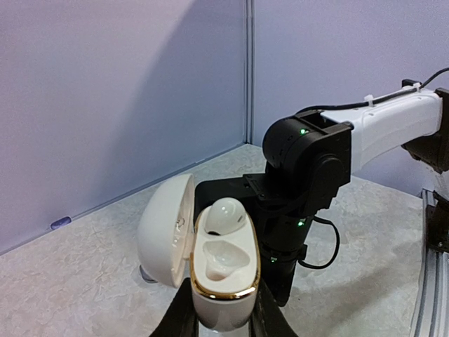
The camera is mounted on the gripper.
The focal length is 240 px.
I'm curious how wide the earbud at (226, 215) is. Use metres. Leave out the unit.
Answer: 0.014
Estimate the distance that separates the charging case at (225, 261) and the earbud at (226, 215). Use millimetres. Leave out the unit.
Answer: 18
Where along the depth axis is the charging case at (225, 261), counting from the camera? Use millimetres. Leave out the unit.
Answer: 73
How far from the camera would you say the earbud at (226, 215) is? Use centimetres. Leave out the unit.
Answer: 8.5
